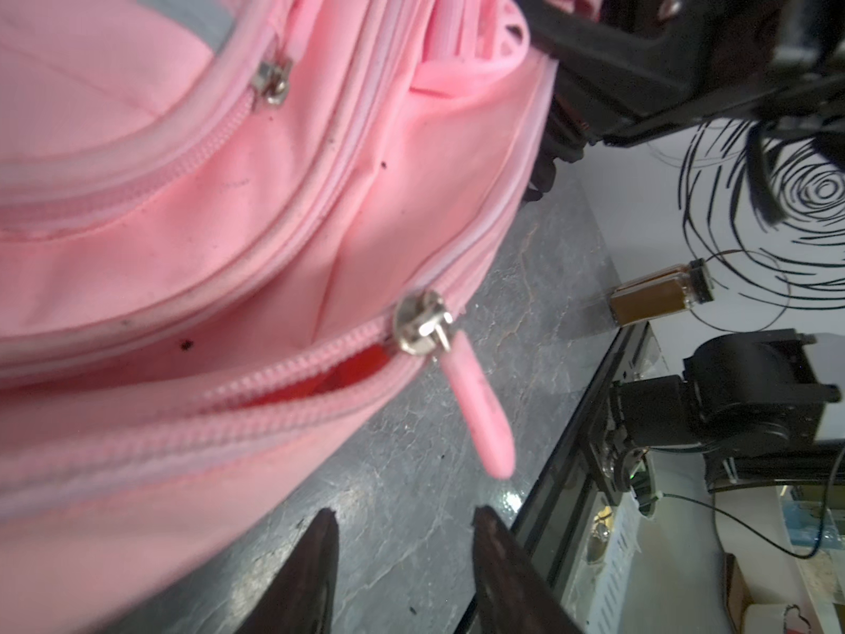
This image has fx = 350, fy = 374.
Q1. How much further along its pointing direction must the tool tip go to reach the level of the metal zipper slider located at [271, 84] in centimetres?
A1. 4.7cm

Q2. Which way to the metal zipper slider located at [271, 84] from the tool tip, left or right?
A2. left

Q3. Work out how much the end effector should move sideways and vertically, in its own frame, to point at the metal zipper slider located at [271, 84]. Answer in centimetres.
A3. left 3.5cm, up 9.8cm

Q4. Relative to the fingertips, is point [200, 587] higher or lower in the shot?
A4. lower

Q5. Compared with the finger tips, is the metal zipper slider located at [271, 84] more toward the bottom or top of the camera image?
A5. top

